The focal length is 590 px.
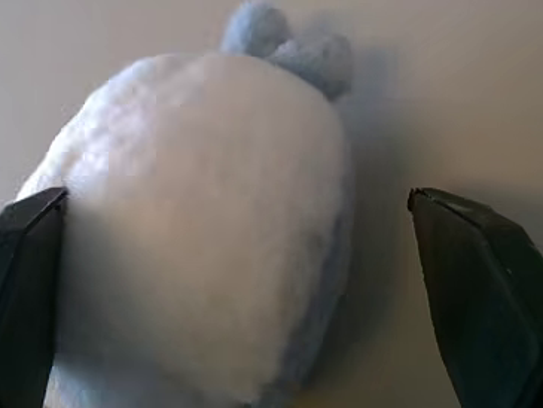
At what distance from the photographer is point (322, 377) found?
0.137 metres

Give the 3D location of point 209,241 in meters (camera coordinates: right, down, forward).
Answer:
(-0.012, 0.007, 0.111)

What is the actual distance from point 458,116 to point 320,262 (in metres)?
0.049

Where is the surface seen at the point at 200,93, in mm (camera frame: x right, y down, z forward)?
(-16, -24, 125)

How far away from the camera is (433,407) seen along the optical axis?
4.90 inches

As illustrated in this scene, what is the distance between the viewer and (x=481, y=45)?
14.1 cm

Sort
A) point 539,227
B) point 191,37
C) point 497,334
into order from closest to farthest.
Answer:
point 497,334
point 539,227
point 191,37

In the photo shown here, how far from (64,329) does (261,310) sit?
0.039 metres

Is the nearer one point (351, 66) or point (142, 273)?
point (142, 273)

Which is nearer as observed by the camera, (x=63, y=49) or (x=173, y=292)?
(x=173, y=292)

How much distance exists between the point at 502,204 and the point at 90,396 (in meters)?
0.094

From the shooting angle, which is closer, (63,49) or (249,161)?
(249,161)

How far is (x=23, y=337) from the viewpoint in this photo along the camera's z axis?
90 mm

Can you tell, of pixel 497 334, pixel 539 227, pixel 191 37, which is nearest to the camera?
pixel 497 334

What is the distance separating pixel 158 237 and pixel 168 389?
29mm

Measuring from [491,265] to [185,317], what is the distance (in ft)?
0.173

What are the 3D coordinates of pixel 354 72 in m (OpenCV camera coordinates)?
(0.022, -0.035, 0.155)

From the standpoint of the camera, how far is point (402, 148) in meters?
0.144

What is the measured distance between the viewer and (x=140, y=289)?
4.28 inches

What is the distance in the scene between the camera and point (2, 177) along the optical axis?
0.715 feet

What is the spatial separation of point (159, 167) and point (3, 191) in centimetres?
13.0

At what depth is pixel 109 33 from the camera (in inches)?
8.31

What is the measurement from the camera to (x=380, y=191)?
14.4 cm
